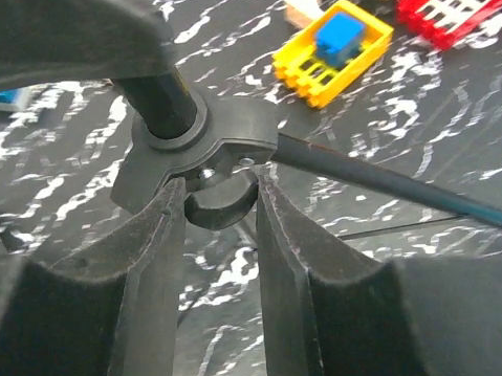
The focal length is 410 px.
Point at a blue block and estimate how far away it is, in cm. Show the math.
Location: (340, 39)
Endpoints: (322, 58), (359, 21)
Span in the image = √((359 − 322)² + (58 − 21)²) = 52 px
Physical span ≈ 5.0 cm
Depth = focal length × physical span ÷ span in the image = 410 × 5.0 ÷ 52 = 39.4 cm
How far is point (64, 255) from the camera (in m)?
0.387
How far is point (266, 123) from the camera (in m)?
0.151
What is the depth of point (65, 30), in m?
0.077
